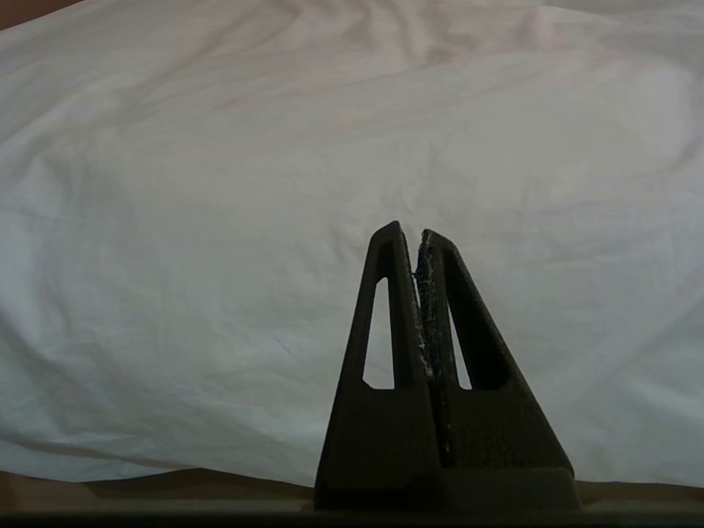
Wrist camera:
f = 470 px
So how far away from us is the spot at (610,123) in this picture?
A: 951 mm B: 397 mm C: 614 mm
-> B
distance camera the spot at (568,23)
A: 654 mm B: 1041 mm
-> A
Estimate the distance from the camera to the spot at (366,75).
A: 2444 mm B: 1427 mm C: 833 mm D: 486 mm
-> D
